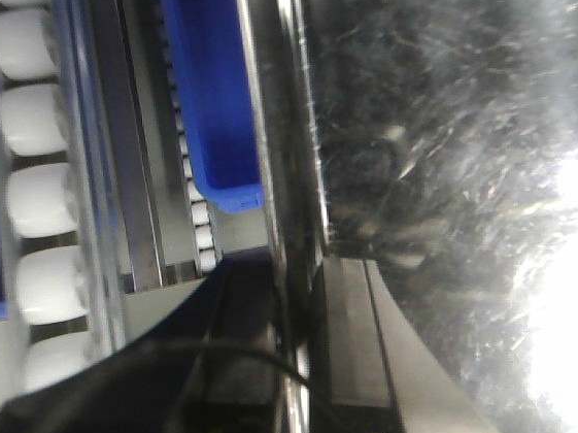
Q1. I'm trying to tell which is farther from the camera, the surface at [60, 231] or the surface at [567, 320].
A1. the surface at [60, 231]

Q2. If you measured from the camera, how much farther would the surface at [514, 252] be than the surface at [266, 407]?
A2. approximately 77 mm

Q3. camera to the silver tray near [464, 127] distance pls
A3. approximately 155 mm

